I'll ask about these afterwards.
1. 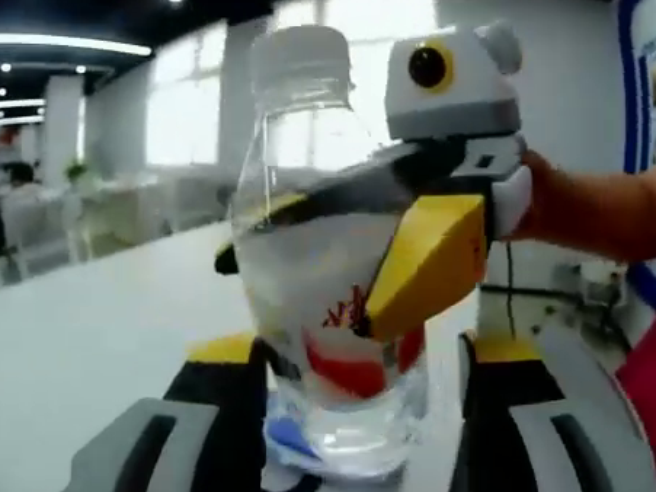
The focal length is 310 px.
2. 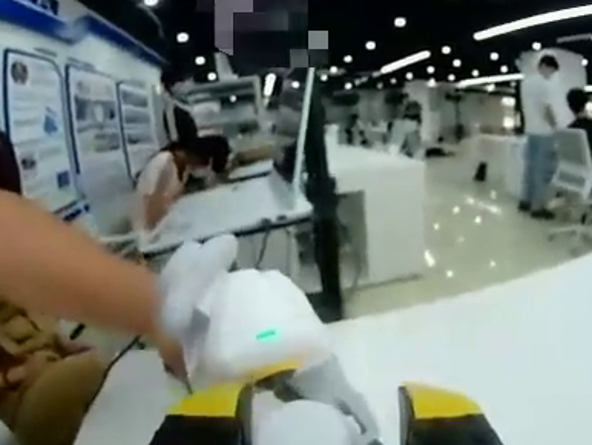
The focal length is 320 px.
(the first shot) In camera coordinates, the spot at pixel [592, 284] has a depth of 4.3 feet.
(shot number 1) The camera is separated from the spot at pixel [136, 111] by 12.8 feet.
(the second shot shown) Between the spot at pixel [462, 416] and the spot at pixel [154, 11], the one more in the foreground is the spot at pixel [462, 416].
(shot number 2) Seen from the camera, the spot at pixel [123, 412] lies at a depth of 1.0 feet.
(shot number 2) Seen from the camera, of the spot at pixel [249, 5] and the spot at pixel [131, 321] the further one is the spot at pixel [249, 5].
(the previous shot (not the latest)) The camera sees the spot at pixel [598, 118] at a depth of 4.9 feet.
